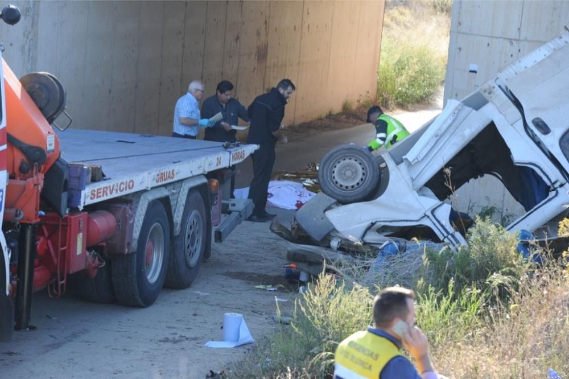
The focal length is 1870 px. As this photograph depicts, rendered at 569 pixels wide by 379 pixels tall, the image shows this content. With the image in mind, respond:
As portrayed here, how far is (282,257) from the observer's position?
21953 millimetres

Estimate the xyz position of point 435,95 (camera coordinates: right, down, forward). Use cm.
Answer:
(507, -314, 6287)

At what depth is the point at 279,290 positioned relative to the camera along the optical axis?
18500mm

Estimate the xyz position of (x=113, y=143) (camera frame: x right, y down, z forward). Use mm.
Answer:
(-1814, -492, 19891)

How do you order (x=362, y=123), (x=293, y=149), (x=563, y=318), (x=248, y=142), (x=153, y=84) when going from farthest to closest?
1. (x=362, y=123)
2. (x=293, y=149)
3. (x=153, y=84)
4. (x=248, y=142)
5. (x=563, y=318)

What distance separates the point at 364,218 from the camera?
17312 millimetres

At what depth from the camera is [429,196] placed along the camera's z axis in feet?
56.8

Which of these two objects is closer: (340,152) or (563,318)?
(563,318)

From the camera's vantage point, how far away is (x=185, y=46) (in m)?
36.7

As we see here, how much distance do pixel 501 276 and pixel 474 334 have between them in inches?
52.8

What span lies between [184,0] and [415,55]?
93.0 feet

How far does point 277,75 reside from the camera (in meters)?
46.2

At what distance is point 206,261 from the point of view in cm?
2125

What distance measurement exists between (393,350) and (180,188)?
10.6m

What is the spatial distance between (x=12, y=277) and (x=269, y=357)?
74.8 inches

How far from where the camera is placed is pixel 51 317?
15.9 metres

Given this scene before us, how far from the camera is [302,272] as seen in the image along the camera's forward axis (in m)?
18.2

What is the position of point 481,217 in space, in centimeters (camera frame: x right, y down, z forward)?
(207, 29, 1975)

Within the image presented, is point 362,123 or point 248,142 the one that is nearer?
point 248,142

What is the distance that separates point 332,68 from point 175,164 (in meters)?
35.9

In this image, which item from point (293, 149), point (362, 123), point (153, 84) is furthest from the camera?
point (362, 123)

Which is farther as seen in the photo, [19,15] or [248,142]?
[248,142]

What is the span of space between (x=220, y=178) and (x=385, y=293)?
12783 mm
